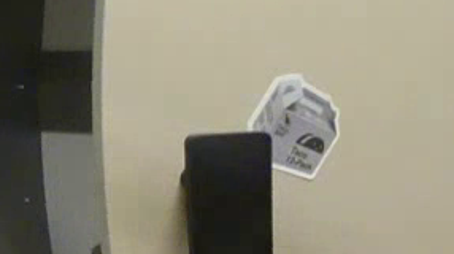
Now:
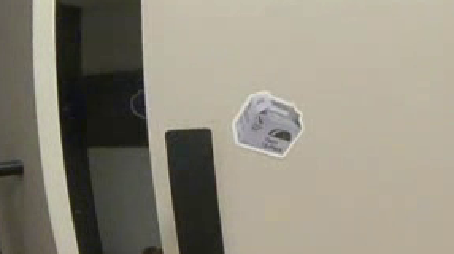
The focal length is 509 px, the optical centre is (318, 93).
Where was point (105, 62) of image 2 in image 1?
[69, 39]
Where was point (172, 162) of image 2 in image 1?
moved
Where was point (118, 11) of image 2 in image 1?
out of view
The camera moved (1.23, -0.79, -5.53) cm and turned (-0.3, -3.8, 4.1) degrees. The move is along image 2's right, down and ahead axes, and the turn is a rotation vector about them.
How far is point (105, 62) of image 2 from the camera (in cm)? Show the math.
Match in image 1: (69, 39)
Lens distortion: too large to triangulate
Estimated depth ≈ 70.7 cm
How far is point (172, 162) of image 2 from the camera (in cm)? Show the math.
Match in image 1: it moved, so can't triangulate
Estimated depth ≈ 35.0 cm
